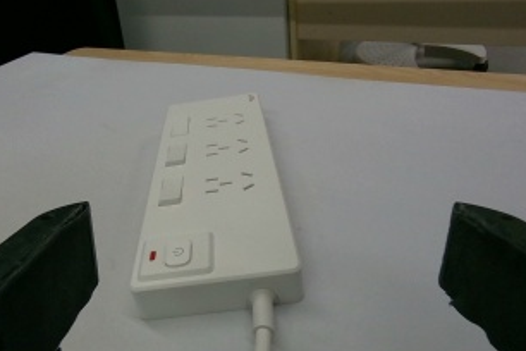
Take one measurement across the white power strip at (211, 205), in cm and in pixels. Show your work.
True size ≈ 8.4 cm
Endpoints: (144, 214), (283, 196)
Size in the image = √((283 - 144)² + (214 - 196)²) = 140 px
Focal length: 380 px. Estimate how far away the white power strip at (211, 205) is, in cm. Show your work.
Depth = focal length × true size / size in the image = 380 × 8.4 / 140 = 22.8 cm
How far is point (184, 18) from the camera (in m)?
1.69
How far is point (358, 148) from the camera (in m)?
0.29
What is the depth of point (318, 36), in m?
1.48
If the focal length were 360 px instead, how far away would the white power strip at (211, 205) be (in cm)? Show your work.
Depth = focal length × true size / size in the image = 360 × 8.4 / 140 = 21.6 cm
